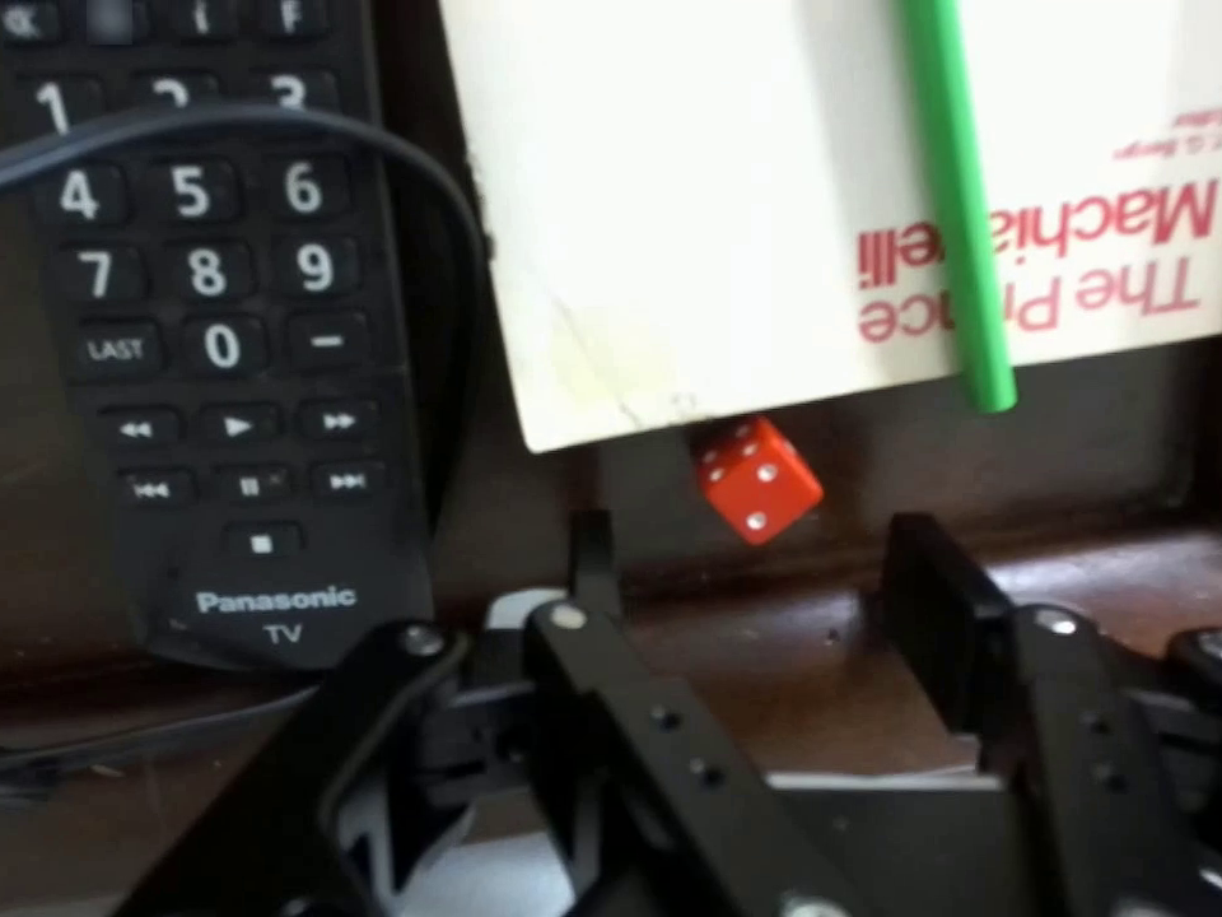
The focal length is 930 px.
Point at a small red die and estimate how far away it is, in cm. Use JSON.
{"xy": [759, 482], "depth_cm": 16.4}
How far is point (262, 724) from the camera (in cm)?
16.8
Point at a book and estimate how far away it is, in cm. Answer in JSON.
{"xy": [695, 243], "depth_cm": 15.2}
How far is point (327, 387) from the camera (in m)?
0.138
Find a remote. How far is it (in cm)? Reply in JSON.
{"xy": [237, 383], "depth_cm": 13.7}
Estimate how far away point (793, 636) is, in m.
0.178
